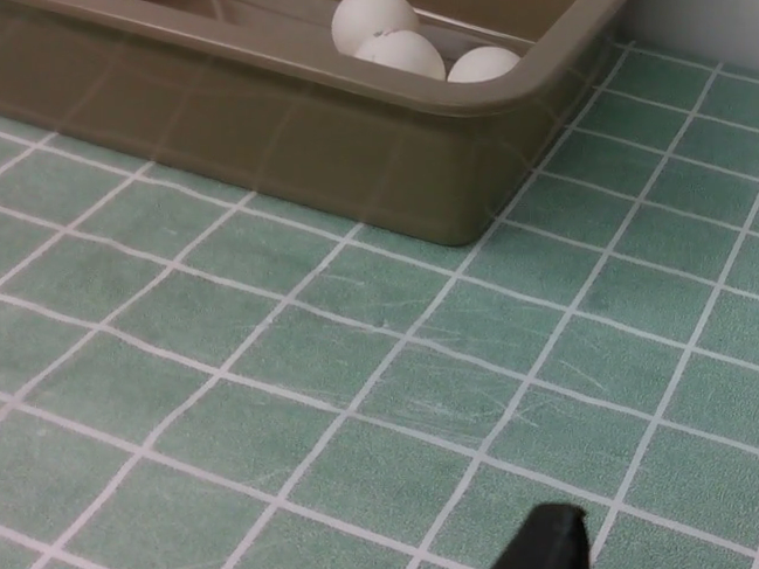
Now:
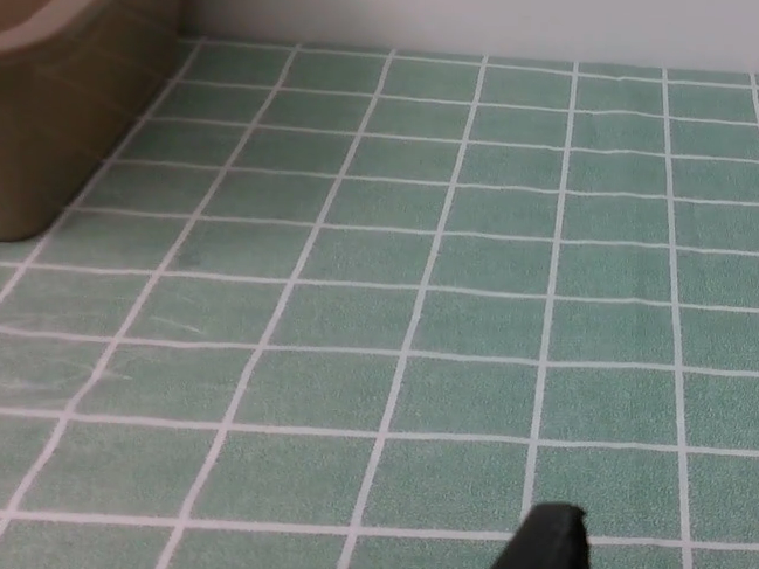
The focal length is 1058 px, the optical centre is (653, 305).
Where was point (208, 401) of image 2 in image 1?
[604, 472]
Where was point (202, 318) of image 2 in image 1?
[605, 372]
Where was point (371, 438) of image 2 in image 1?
[748, 557]
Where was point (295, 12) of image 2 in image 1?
[723, 31]
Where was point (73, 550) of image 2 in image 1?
out of view
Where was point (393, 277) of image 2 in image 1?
out of view
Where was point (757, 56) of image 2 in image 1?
out of view
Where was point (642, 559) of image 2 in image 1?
out of view
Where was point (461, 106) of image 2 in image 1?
out of view
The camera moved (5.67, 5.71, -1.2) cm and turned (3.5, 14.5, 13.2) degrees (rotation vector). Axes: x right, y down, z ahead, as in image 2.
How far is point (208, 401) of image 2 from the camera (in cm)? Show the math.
Same point in image 1: (604, 472)
Lens distortion: small
Without the rotation = (604, 472) rotated by (-3.5, -14.5, -13.2) degrees = (377, 586)
Parallax in y = 586 − 401 = 185 px
Pixels from centre = 586 − 305 = 281 px
Depth = (focal length × move down − pixels from centre × move ahead) ÷ parallax = (1058 × 5.71 − 281 × (-1.2)) ÷ 185 = (6041.18 − (-337.2)) ÷ 185 = 6378.38 ÷ 185 = 34.5 cm
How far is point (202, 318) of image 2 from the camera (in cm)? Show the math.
Same point in image 1: (605, 372)
Lens distortion: small
Without the rotation = (605, 372) rotated by (-3.5, -14.5, -13.2) degrees = (354, 483)
Parallax in y = 483 − 318 = 165 px
Pixels from centre = 483 − 305 = 178 px
Depth = (focal length × move down − pixels from centre × move ahead) ÷ parallax = (1058 × 5.71 − 178 × (-1.2)) ÷ 165 = (6041.18 − (-213.6)) ÷ 165 = 6254.78 ÷ 165 = 37.9 cm
